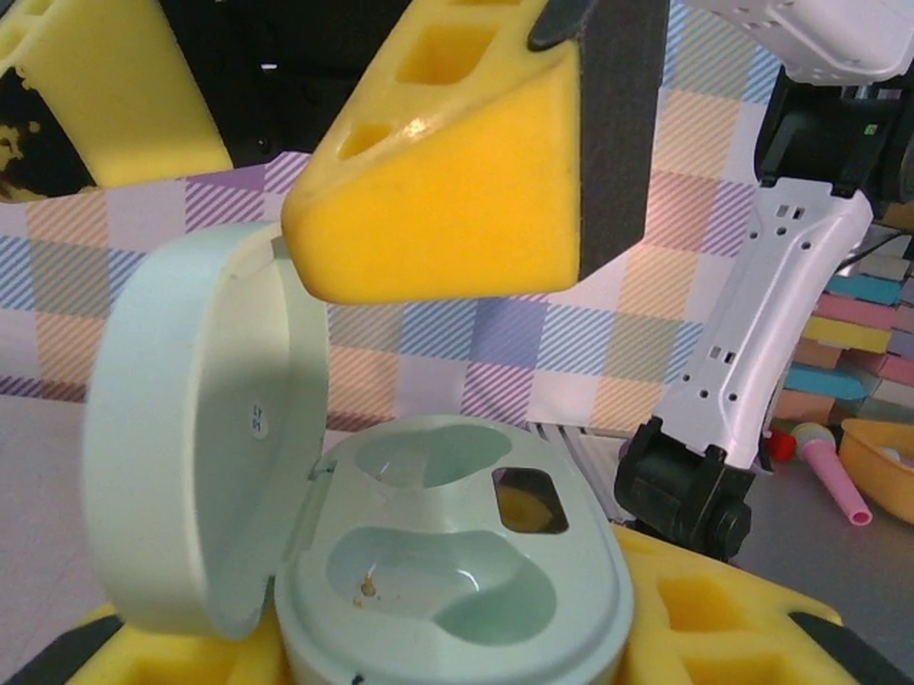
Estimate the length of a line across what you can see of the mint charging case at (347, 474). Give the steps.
Physical span ≈ 5.9 cm
Edges: (89, 388), (626, 568)
Span in the image = √((626 - 89)² + (568 - 388)²) = 566 px
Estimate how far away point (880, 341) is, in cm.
74.8
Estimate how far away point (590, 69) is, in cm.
6.1
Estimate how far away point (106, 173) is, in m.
0.127
